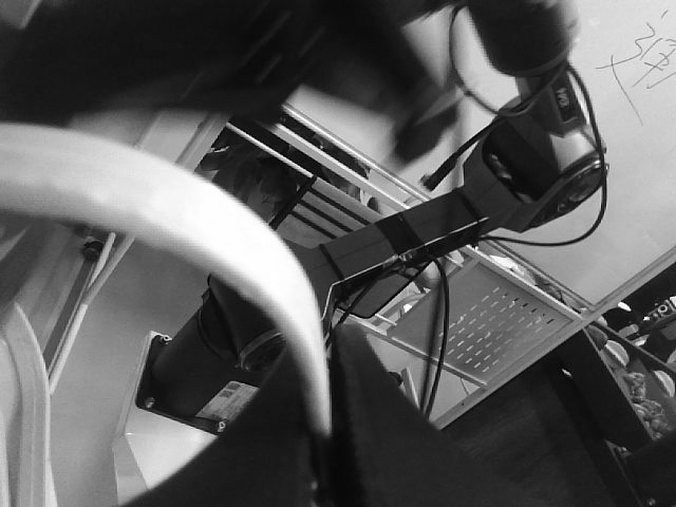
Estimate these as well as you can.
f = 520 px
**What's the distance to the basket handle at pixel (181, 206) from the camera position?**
7.9 cm.

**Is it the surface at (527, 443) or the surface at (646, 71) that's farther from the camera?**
The surface at (527, 443).

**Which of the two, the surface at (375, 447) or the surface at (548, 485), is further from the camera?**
The surface at (548, 485).

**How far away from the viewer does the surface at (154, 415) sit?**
46.2 cm.

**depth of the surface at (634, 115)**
97.9 cm.

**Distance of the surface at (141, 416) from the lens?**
44.9 cm.

